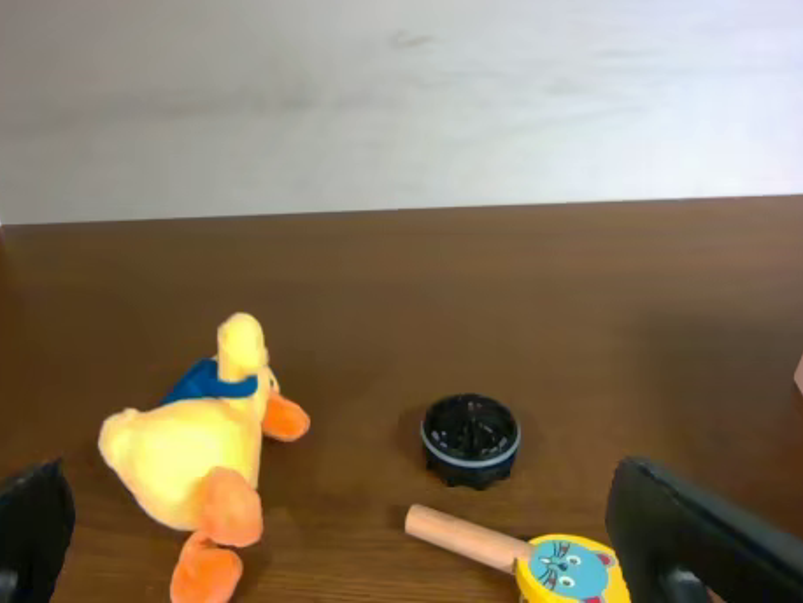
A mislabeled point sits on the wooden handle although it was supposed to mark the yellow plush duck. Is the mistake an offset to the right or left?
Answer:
right
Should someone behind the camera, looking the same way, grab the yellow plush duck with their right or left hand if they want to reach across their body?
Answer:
right
